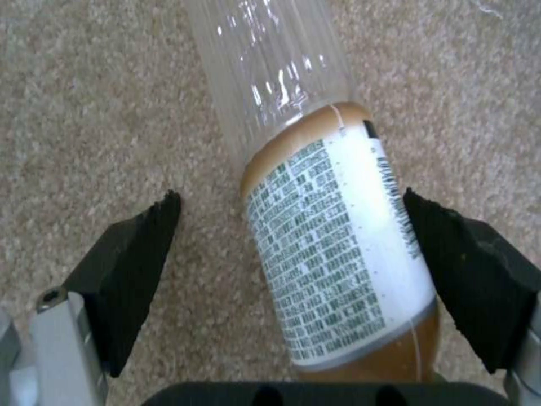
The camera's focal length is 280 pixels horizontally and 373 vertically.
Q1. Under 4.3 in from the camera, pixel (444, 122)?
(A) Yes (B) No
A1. (B)

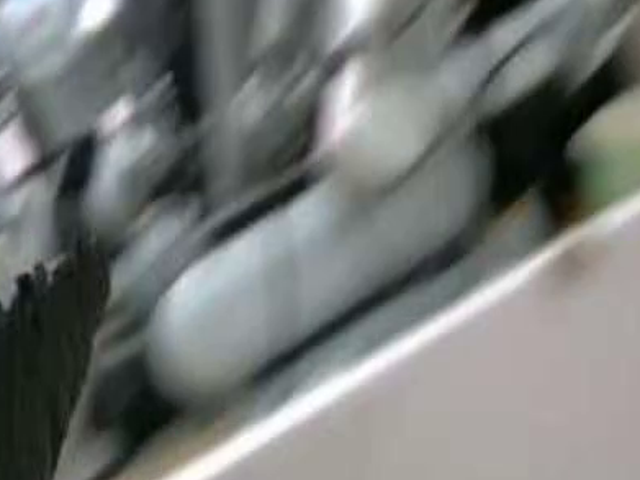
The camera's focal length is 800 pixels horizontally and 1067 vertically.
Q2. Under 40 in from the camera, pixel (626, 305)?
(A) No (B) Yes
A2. (B)

